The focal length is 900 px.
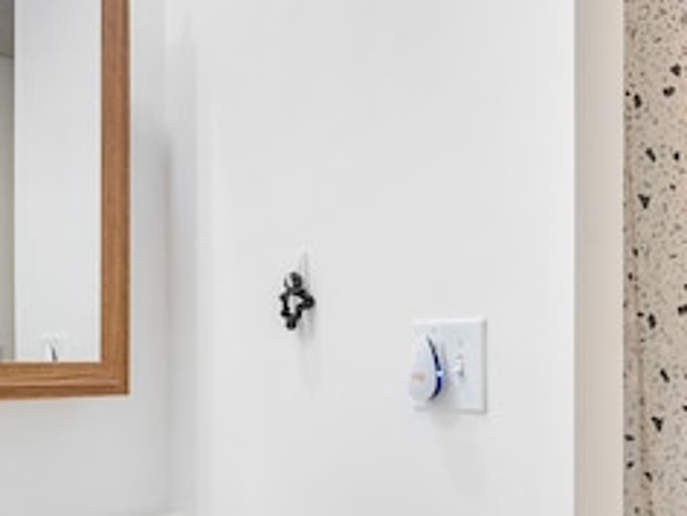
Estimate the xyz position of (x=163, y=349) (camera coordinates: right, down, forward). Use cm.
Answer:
(-38, 20, 188)

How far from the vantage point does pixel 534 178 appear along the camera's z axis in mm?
1256

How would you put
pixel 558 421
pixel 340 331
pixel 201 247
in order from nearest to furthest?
pixel 558 421
pixel 340 331
pixel 201 247

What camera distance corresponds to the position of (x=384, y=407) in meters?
1.42

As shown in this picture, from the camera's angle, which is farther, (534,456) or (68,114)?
(68,114)

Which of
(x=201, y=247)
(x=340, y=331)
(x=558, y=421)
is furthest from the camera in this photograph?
(x=201, y=247)

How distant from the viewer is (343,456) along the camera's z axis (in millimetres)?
1472

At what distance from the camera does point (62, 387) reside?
5.38 ft

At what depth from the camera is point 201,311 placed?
1.81 meters

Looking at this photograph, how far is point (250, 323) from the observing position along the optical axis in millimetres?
1681

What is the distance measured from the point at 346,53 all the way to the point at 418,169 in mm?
264

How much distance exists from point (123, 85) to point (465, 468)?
3.32 feet

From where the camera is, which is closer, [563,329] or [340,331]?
[563,329]

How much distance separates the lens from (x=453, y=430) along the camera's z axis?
1.31m

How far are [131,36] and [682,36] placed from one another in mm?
1043

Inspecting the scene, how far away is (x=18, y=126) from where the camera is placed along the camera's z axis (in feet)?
5.49

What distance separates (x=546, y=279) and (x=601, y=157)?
0.19 metres

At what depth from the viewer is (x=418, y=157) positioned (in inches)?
55.7

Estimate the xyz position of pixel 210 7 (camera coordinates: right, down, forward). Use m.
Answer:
(-0.26, -0.48, 1.84)

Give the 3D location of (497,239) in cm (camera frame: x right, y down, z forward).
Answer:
(22, -2, 130)

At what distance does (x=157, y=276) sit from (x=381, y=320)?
630mm

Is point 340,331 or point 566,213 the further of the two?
point 340,331

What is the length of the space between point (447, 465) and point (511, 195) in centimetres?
40
